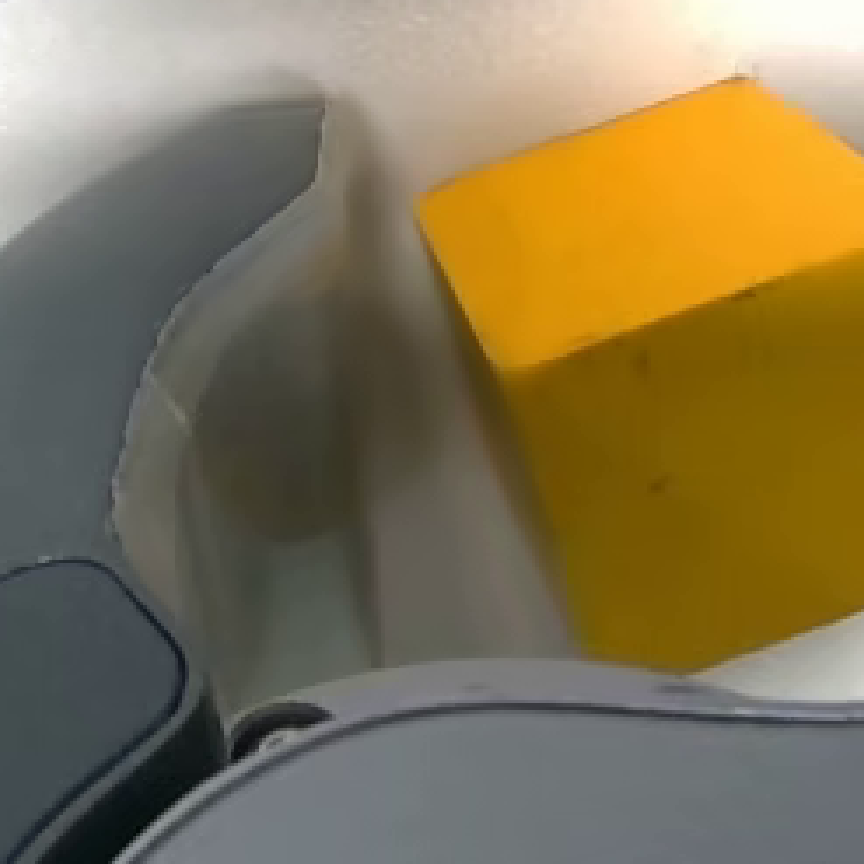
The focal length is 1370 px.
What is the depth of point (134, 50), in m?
0.138
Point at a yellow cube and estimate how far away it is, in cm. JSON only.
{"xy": [711, 369], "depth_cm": 11.9}
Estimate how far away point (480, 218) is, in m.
0.139
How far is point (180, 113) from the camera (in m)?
0.141
